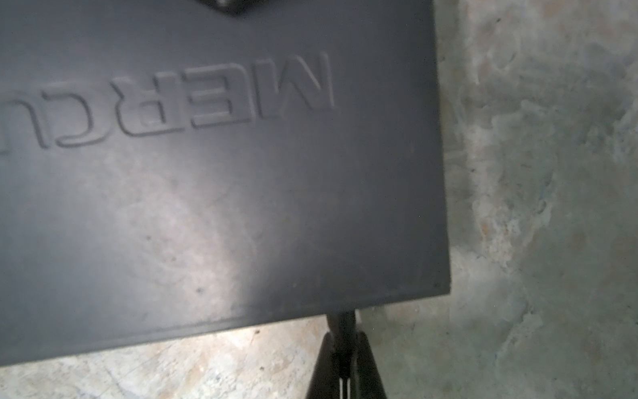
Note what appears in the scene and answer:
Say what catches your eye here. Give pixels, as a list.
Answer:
- thin dark plug (341, 321)

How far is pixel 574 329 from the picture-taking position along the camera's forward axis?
9.6 cm

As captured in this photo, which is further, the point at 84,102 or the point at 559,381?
the point at 559,381

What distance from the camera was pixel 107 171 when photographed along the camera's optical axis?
70 mm

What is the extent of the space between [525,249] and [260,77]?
0.101m

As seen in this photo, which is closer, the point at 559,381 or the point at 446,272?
the point at 446,272

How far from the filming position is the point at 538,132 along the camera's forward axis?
83mm

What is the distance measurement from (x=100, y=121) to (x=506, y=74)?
113 millimetres

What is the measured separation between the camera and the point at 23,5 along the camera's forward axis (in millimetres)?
63

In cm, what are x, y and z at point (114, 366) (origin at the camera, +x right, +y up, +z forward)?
(-7.0, -5.4, 10.4)

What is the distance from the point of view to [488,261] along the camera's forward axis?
0.301ft

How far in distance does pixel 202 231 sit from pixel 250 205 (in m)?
0.013

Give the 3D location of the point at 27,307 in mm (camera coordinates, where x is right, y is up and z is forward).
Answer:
(-71, -25, 76)

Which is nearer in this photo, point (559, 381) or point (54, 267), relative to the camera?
point (54, 267)

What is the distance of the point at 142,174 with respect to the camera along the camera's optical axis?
7.0 centimetres

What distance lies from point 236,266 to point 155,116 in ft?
0.126

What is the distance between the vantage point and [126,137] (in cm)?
6.8

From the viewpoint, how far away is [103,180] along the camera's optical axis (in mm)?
70
